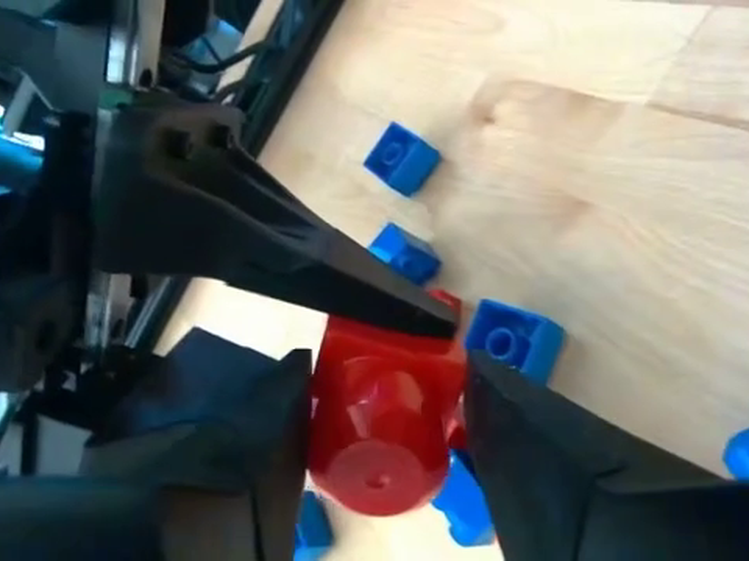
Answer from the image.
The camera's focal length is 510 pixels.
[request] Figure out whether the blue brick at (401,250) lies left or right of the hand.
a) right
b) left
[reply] a)
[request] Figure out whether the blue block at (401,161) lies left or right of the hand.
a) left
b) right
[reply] b)
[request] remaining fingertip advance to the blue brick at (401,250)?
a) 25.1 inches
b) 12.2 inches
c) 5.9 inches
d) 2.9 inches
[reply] c)
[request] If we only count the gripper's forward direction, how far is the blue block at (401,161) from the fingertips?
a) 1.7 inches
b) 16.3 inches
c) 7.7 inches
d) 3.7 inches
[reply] c)
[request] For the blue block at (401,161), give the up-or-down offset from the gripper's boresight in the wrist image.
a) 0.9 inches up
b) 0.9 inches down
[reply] a)
